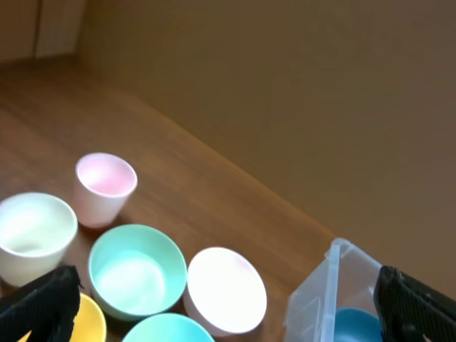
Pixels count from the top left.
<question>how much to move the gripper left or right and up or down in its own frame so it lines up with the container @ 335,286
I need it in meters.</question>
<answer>Right by 0.131 m and down by 0.222 m</answer>
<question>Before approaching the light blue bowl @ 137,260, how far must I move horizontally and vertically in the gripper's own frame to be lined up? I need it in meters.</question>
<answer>Left by 0.127 m and down by 0.225 m</answer>
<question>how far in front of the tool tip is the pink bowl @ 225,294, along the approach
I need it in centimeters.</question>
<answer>25.7 cm</answer>
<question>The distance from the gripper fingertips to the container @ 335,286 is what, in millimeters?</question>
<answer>332 mm</answer>
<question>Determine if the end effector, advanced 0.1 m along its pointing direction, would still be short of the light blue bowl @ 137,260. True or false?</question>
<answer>True</answer>
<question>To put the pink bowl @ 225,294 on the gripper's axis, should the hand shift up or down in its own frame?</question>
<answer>Down</answer>
